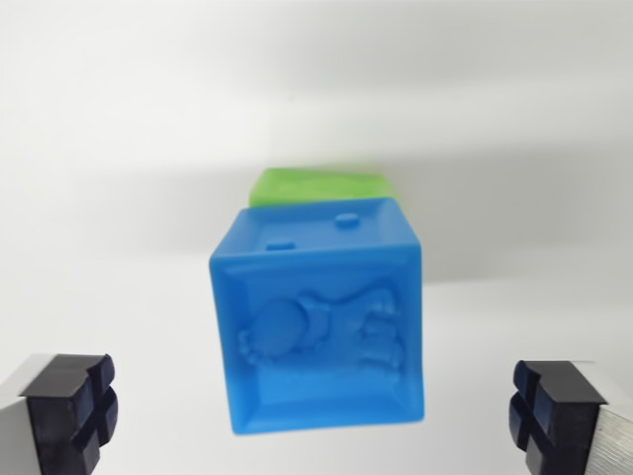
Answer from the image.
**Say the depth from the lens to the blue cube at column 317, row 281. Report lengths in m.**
It's about 0.129 m away.

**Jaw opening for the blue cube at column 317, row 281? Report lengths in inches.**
Looks like 2.1 in.

